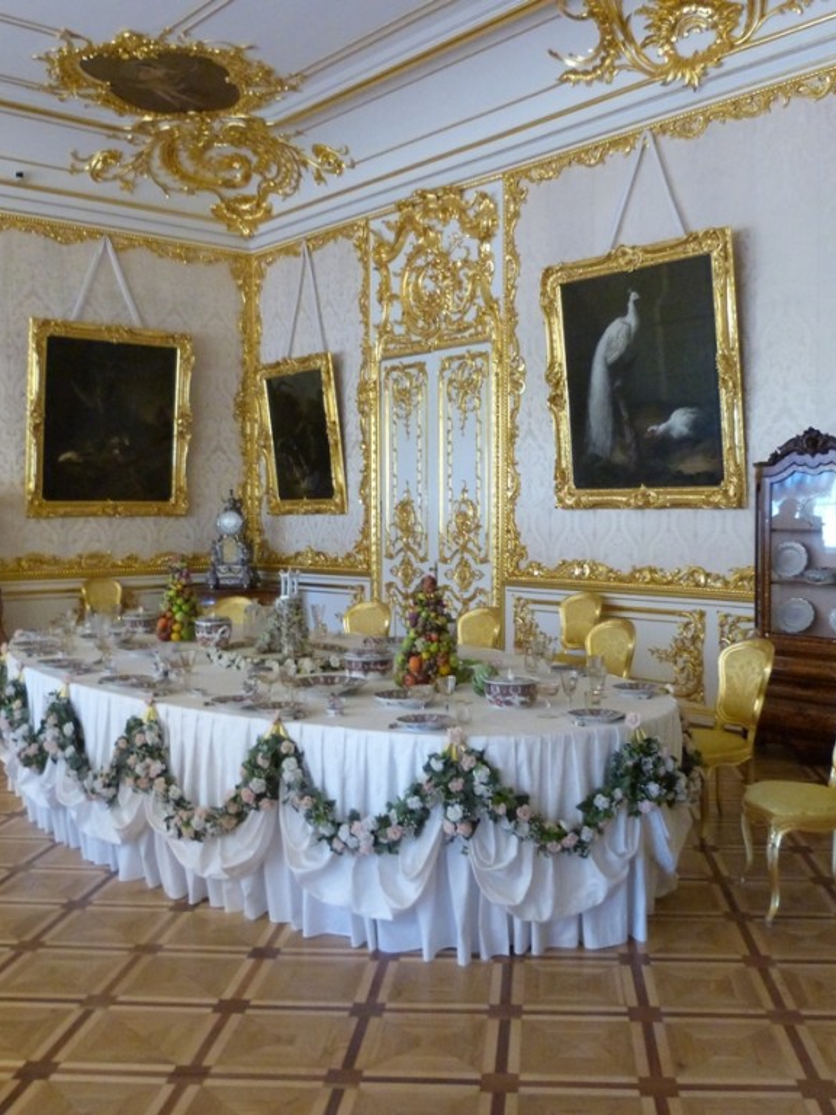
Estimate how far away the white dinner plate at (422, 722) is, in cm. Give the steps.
Edge pixels: (390, 725), (453, 724)
True size ≈ 22.3 cm
Size in the image = √((453 - 390)² + (725 - 724)²) = 63 px
Focal length ≈ 1040 px
Depth = focal length × true size / size in the image = 1040 × 22.3 / 63 = 368.1 cm
